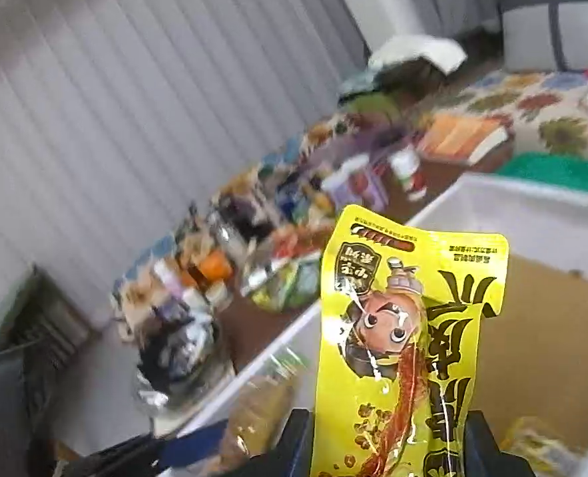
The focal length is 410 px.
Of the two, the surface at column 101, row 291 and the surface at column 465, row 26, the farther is the surface at column 101, row 291.
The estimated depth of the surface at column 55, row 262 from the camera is 8.1 ft.
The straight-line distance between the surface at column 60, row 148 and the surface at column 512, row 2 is 8.5 ft.
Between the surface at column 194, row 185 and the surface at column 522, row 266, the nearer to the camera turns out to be the surface at column 522, row 266.
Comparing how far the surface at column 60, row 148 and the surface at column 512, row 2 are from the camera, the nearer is the surface at column 512, row 2.
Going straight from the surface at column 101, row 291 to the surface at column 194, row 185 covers 3.2 ft.
